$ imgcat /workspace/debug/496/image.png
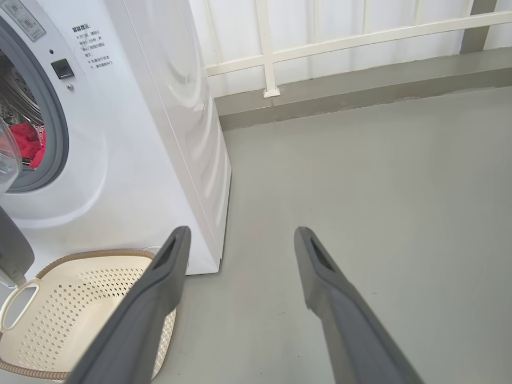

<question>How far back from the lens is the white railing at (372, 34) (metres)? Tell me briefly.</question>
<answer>Somewhere near 1.039 metres.</answer>
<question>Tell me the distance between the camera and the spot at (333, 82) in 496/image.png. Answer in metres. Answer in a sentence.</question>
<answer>It's roughly 1.163 metres from the lens.</answer>
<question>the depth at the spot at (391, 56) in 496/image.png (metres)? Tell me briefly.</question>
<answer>1.203 metres or so.</answer>
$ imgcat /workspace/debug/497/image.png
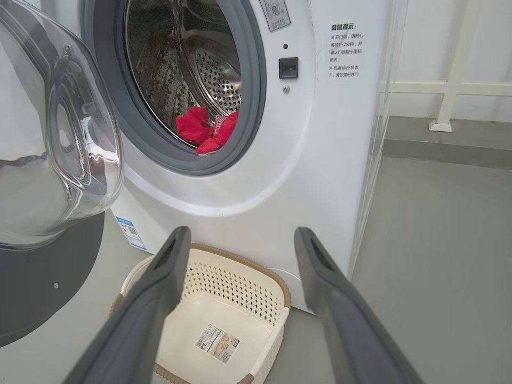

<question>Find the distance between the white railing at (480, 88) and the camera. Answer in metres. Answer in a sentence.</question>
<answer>It's roughly 0.894 metres from the lens.</answer>
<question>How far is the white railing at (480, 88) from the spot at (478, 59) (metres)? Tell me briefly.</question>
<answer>0.109 metres or so.</answer>
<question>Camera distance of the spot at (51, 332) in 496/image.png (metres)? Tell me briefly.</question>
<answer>0.490 metres, roughly.</answer>
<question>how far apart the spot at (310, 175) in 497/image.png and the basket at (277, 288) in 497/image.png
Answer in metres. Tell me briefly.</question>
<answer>Around 0.227 metres.</answer>
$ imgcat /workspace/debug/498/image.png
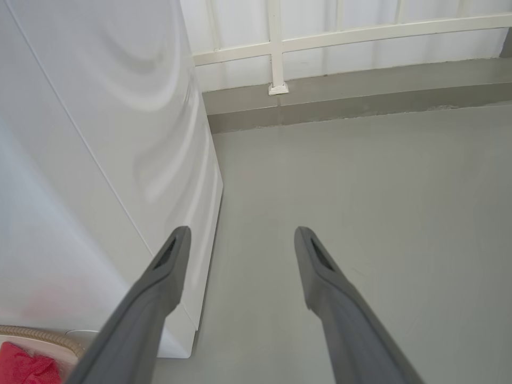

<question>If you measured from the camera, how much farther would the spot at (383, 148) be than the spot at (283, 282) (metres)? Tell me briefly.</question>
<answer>0.265 metres behind.</answer>
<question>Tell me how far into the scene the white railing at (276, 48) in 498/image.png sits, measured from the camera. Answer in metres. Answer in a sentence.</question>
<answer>It's 0.844 metres away.</answer>
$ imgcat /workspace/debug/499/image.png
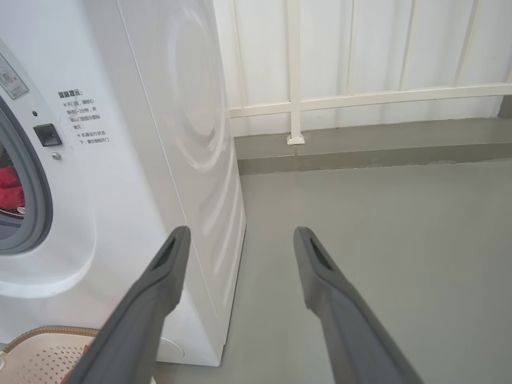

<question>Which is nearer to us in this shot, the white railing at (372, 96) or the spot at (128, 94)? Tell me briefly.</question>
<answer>Should be the spot at (128, 94).</answer>
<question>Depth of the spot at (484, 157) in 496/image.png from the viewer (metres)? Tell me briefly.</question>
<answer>Around 0.727 metres.</answer>
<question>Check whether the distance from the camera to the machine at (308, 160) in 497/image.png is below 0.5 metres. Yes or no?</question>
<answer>Yes</answer>
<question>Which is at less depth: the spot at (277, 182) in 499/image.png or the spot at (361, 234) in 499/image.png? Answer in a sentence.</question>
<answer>The spot at (361, 234) in 499/image.png is in front.</answer>
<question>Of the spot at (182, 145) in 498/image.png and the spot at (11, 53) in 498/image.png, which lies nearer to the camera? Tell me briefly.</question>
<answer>Closer: the spot at (11, 53) in 498/image.png</answer>
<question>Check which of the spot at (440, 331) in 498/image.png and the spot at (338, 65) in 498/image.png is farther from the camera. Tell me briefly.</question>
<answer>the spot at (338, 65) in 498/image.png</answer>
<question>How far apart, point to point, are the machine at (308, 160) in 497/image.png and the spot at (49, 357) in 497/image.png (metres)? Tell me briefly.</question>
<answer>Roughly 0.652 metres in a straight line.</answer>
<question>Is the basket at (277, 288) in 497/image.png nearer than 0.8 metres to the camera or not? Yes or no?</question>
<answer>Yes</answer>
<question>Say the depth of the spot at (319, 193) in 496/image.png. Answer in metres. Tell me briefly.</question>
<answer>Maybe 0.743 metres.</answer>
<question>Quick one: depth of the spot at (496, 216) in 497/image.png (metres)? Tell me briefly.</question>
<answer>About 0.723 metres.</answer>
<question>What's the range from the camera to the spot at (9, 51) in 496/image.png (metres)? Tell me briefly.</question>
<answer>Maybe 0.293 metres.</answer>
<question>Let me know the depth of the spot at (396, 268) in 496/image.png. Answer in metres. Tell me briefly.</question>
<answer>Estimated at 0.534 metres.</answer>
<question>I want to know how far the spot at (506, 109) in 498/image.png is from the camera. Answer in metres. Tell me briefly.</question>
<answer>0.810 metres.</answer>
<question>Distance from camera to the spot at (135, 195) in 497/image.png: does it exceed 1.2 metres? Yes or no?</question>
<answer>No</answer>
